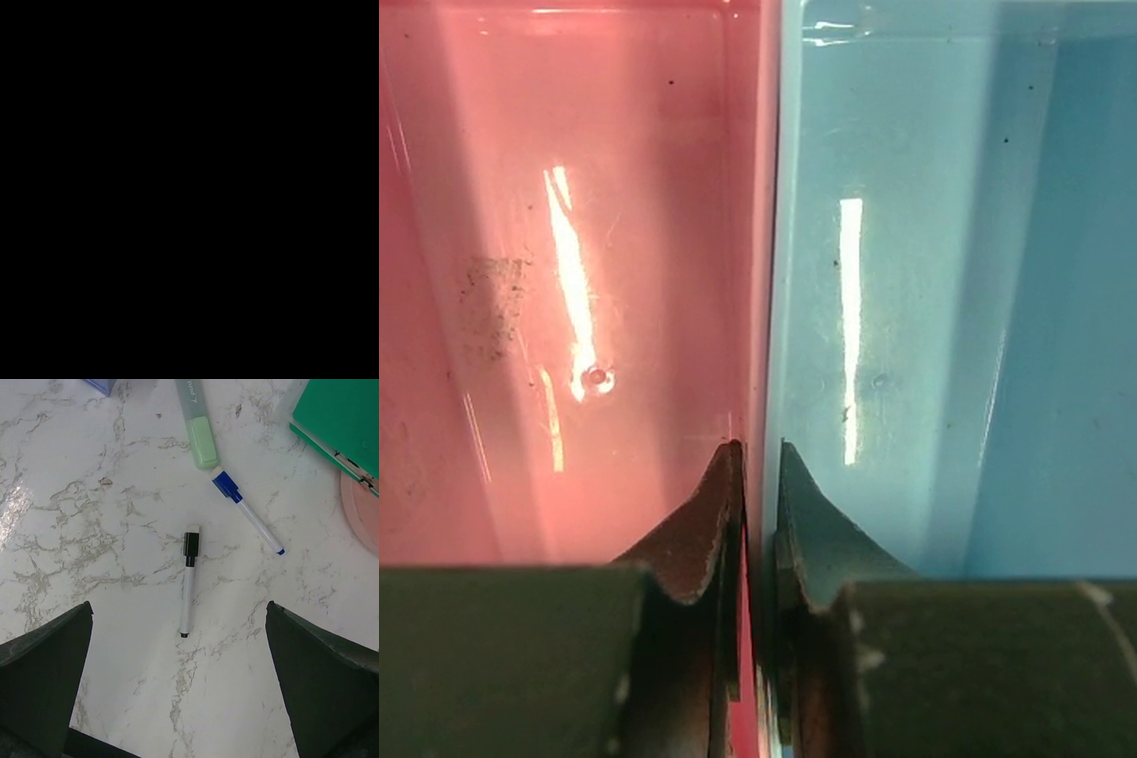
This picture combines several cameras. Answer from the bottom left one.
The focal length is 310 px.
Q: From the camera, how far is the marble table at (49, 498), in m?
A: The marble table at (49, 498) sits about 0.282 m away.
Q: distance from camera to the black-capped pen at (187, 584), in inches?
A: 12.2 in or so.
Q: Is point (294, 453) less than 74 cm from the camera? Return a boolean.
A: true
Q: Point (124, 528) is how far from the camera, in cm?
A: Depth: 29.7 cm.
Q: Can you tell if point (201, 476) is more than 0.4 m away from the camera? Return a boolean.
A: false
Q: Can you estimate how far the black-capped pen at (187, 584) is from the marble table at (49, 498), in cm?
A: 15.4 cm
